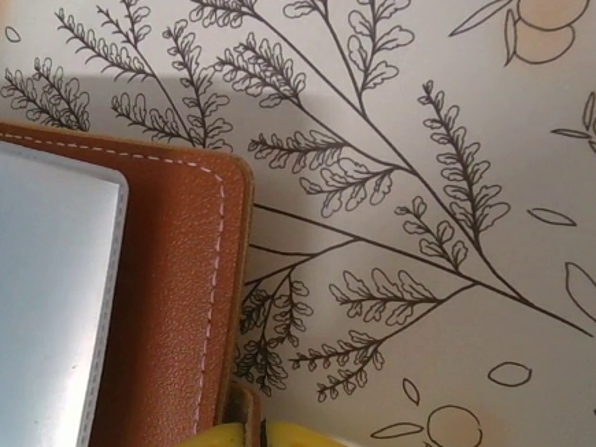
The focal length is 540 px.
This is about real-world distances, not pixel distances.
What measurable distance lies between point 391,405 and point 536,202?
0.139 feet

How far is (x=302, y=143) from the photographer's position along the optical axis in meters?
0.095

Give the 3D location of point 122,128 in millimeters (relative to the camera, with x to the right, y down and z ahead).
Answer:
(-36, -19, 106)

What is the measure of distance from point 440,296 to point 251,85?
0.161 feet

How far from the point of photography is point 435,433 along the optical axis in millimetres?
95

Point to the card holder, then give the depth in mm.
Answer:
(169, 316), 93 mm

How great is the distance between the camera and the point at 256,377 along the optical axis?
0.104 metres

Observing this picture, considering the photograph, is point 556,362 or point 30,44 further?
point 30,44

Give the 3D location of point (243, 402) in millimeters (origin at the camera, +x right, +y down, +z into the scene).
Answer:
(-11, 34, 101)

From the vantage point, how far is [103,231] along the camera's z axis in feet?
0.264

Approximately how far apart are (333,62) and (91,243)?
50 millimetres

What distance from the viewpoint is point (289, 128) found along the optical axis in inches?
3.76

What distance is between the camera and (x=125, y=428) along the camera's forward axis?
0.099 m

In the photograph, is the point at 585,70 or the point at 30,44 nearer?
the point at 585,70

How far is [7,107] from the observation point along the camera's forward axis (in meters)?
0.114

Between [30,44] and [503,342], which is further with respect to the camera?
[30,44]

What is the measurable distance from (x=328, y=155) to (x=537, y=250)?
0.036 meters

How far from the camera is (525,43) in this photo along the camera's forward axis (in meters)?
0.083
